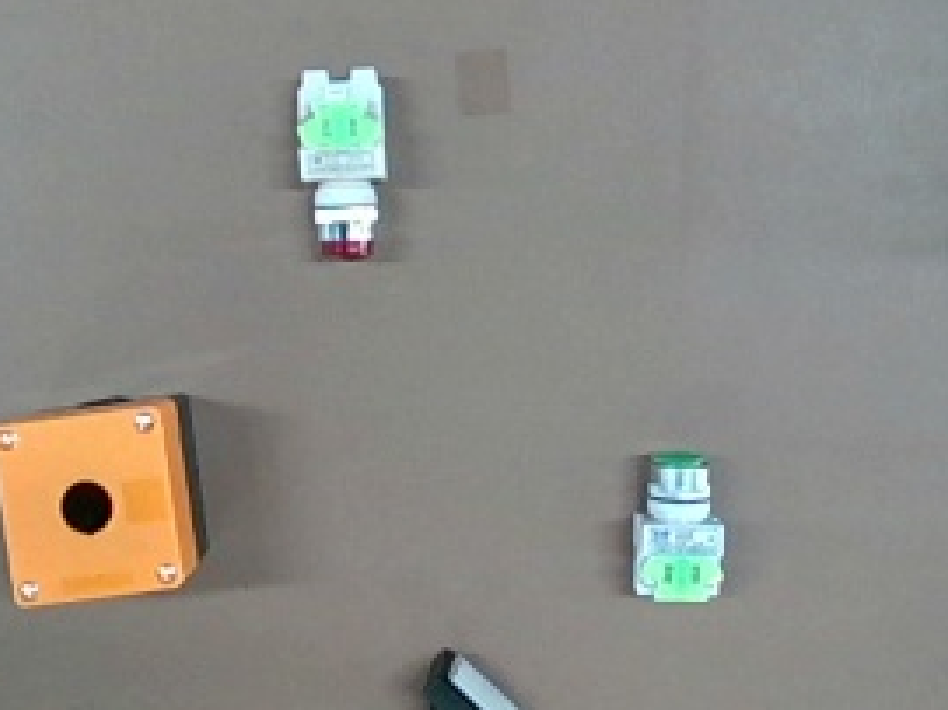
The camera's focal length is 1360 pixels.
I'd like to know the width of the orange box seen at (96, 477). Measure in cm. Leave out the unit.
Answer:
8.0
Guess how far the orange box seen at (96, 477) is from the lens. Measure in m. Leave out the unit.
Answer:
0.561
